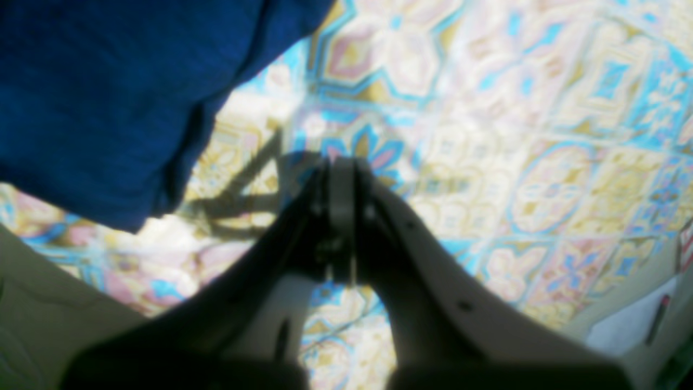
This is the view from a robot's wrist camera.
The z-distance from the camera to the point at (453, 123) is 19 cm.
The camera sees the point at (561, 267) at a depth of 31 cm.
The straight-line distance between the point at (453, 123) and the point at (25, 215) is 24 cm.
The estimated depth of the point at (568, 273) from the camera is 31 cm.
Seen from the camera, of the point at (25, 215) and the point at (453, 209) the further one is the point at (453, 209).
